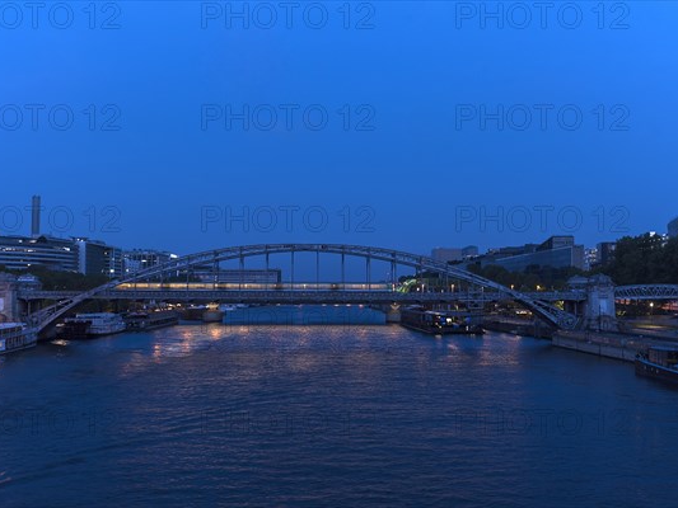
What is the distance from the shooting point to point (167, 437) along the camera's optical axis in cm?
2755

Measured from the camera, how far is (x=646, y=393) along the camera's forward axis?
3844cm

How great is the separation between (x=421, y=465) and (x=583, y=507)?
568cm

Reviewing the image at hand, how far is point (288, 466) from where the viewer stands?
2386 cm

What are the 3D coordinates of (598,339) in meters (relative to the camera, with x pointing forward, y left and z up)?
(60.71, -22.97, -7.61)

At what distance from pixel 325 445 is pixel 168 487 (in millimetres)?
6930

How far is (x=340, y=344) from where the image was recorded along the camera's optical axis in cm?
6958

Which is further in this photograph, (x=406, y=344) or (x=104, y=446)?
(x=406, y=344)

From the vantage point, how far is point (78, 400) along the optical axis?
1382 inches

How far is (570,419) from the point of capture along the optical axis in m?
31.4

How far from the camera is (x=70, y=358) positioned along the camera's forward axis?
181ft

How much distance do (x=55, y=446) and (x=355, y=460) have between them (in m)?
11.6

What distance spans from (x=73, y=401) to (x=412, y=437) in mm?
18107

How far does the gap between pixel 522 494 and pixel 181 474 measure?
36.4 ft

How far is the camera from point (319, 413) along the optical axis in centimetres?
3227

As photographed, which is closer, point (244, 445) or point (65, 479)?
point (65, 479)

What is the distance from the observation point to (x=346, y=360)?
5461cm

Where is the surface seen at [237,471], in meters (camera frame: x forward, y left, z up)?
(23.20, 3.48, -7.46)

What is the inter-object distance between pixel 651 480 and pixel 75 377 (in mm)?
34387

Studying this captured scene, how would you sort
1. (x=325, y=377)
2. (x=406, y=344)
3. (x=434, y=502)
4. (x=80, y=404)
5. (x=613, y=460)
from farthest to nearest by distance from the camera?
(x=406, y=344) > (x=325, y=377) > (x=80, y=404) > (x=613, y=460) > (x=434, y=502)

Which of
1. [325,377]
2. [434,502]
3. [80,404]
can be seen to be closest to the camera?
[434,502]

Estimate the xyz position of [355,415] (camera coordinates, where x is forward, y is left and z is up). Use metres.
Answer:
(31.82, -0.77, -7.59)

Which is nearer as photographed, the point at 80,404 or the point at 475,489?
the point at 475,489
